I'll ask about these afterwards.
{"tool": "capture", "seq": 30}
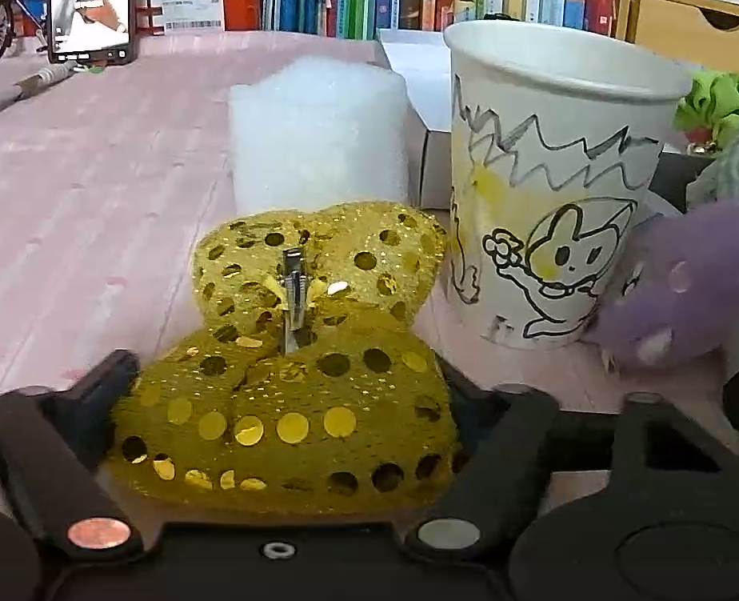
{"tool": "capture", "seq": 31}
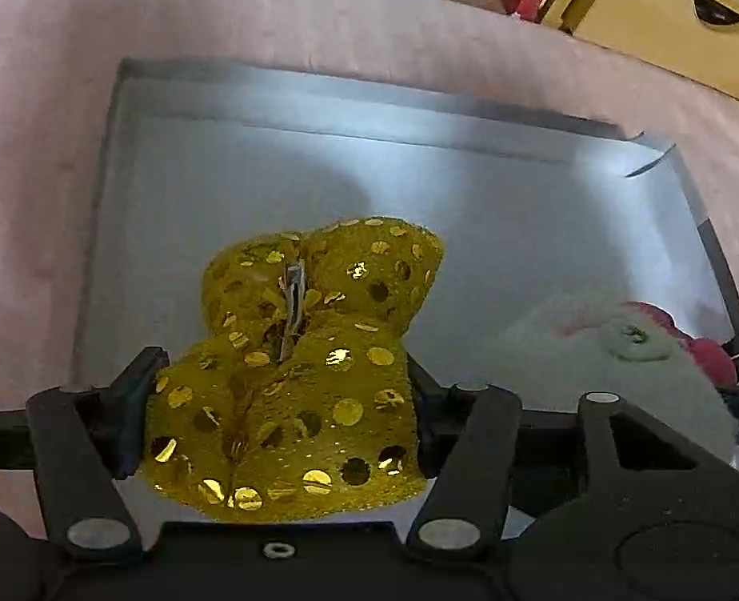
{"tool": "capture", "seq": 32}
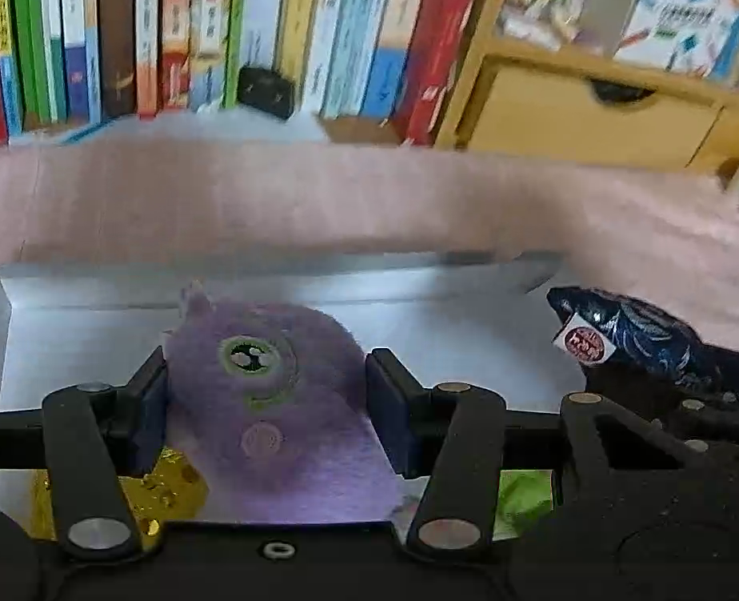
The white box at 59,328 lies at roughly 10 in from the camera.
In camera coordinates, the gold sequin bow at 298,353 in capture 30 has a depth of 5 in.
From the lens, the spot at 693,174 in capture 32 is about 19 in away.
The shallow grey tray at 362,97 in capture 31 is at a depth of 10 in.
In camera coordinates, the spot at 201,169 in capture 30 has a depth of 11 in.
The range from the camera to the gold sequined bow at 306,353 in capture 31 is 5 in.
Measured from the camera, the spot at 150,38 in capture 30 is 18 in away.
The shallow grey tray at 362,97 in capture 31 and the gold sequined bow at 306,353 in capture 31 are 6 in apart.
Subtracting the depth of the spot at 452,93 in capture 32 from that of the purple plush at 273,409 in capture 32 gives -10 in.
